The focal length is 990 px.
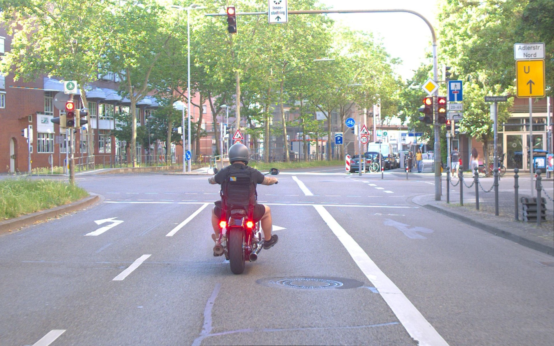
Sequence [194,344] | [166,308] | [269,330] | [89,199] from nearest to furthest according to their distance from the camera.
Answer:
[194,344] < [269,330] < [166,308] < [89,199]

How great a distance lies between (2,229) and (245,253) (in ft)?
24.3

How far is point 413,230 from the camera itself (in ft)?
62.7

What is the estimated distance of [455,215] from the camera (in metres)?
23.6

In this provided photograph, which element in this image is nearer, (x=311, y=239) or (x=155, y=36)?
(x=311, y=239)

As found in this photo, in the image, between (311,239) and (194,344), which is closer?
(194,344)

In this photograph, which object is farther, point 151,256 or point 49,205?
point 49,205

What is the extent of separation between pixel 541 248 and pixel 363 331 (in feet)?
26.8

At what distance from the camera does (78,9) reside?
70613 mm

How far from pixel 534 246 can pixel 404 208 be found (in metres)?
10.0

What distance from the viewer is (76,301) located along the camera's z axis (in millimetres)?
10103

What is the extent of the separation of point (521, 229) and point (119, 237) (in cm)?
731

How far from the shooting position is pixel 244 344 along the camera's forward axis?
791 cm

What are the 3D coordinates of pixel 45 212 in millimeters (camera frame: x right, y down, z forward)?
(-4912, 919, 21145)

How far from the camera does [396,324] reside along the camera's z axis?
29.2 ft

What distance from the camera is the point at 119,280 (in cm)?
1154

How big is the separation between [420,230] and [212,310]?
33.5 ft

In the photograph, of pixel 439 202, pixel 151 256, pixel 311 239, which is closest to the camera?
pixel 151 256

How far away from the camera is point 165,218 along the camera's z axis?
2178 cm

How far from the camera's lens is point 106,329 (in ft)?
27.7

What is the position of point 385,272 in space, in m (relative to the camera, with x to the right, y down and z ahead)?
(1.39, 1.30, 12.51)

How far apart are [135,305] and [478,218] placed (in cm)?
1249

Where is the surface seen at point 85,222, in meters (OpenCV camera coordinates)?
(-3.94, 1.09, 20.59)
